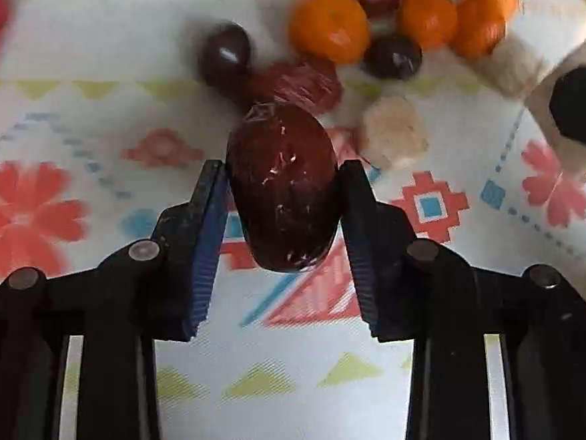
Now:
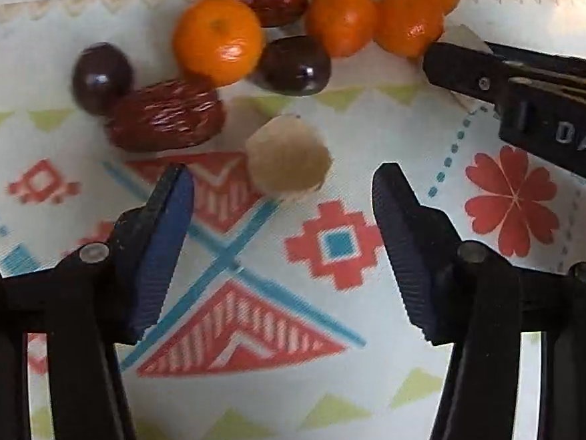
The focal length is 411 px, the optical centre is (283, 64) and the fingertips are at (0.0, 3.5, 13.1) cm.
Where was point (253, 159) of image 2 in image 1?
[369, 131]
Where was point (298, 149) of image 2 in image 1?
[405, 124]
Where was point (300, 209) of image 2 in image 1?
[399, 177]
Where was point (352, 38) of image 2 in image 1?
[438, 36]
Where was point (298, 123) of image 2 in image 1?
[403, 103]
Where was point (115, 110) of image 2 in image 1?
[248, 83]
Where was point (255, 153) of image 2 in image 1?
[371, 126]
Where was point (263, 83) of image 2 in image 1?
[366, 69]
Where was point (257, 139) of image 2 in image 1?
[373, 114]
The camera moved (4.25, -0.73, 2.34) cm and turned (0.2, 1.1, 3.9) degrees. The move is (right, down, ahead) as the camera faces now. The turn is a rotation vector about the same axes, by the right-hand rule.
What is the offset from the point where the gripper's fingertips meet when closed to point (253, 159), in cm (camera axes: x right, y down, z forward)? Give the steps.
Same point in image 1: (369, 131)
Lens distortion: small
Without the rotation = (369, 131) rotated by (-0.2, -1.1, -3.9) degrees = (365, 126)
Parallax in x = 365 - 253 = 112 px
Pixels from centre = 365 - 283 = 82 px
Depth = (focal length * move right - pixels from centre * move ahead) / parallax = (411 * 4.25 - 82 * 2.34) / 112 = (1746.75 - 191.88) / 112 = 1554.87 / 112 = 13.9 cm
Right of the camera = (x - centre x) * depth / focal length = (253 - 283) * 13.9 / 411 = -1.0 cm
Down from the camera = (y - centre y) * depth / focal length = (159 - 64) * 13.9 / 411 = 3.2 cm
From the fingertips = (right, down, depth) - fingertips = (-1.0, 3.2, 13.9) - (0.0, 3.5, 13.1) = (-1.0, -0.3, 0.8) cm
Would the fingertips close on that exact spot? maybe
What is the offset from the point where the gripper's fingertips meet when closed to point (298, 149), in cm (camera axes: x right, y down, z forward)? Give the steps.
Same point in image 1: (405, 124)
Lens distortion: small
Without the rotation = (405, 124) rotated by (-0.2, -1.1, -3.9) degrees = (400, 117)
Parallax in x = 400 - 298 = 102 px
Pixels from centre = 400 - 283 = 117 px
Depth = (focal length * move right - pixels from centre * move ahead) / parallax = (411 * 4.25 - 117 * 2.34) / 102 = (1746.75 - 273.78) / 102 = 1472.97 / 102 = 14.4 cm
Right of the camera = (x - centre x) * depth / focal length = (298 - 283) * 14.4 / 411 = 0.5 cm
Down from the camera = (y - centre y) * depth / focal length = (149 - 64) * 14.4 / 411 = 3.0 cm
From the fingertips = (right, down, depth) - fingertips = (0.5, 3.0, 14.4) - (0.0, 3.5, 13.1) = (0.5, -0.5, 1.3) cm
Would the fingertips close on that exact spot? no
